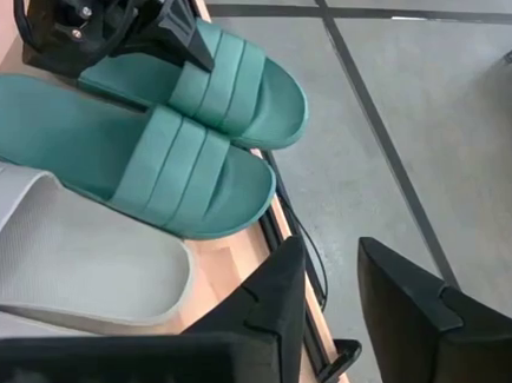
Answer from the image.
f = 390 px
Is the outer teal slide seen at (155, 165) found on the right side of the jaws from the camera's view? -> no
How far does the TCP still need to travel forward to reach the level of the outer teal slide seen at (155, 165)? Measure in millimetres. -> 208 millimetres
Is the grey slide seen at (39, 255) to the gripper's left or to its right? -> left
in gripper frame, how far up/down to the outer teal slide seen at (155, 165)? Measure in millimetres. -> down 41 millimetres
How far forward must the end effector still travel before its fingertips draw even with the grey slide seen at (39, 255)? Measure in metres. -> 0.155 metres
